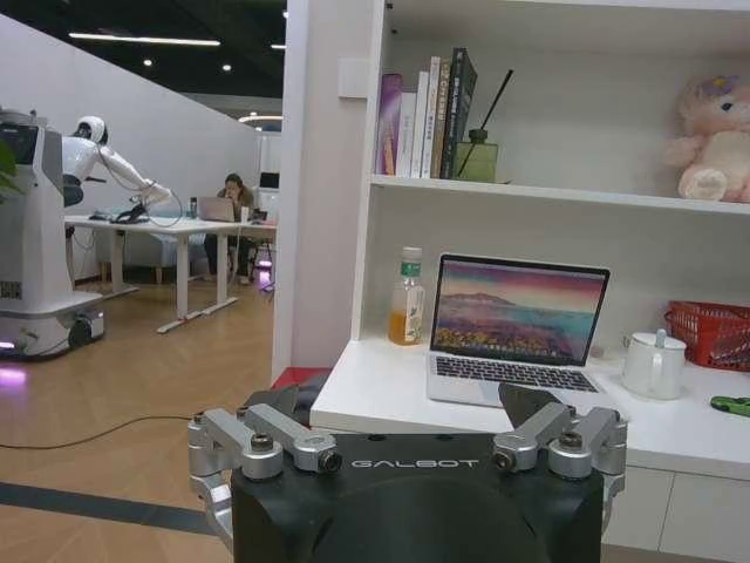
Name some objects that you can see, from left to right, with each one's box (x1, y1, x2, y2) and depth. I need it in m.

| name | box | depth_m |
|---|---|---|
| silver laptop | [197, 197, 236, 222] | 4.566 |
| white table | [311, 338, 750, 563] | 0.609 |
| book | [375, 74, 403, 176] | 0.931 |
| book | [396, 93, 416, 177] | 0.933 |
| book | [410, 72, 429, 178] | 0.917 |
| book | [420, 56, 441, 178] | 0.907 |
| silver laptop | [428, 255, 618, 413] | 0.862 |
| book | [430, 59, 451, 178] | 0.907 |
| book | [441, 48, 477, 179] | 0.913 |
| green reed diffuser | [455, 69, 514, 183] | 0.994 |
| white ceramic mug | [622, 330, 687, 400] | 0.777 |
| red plastic basket | [666, 301, 750, 371] | 0.959 |
| pink teddy bear | [666, 76, 750, 203] | 0.946 |

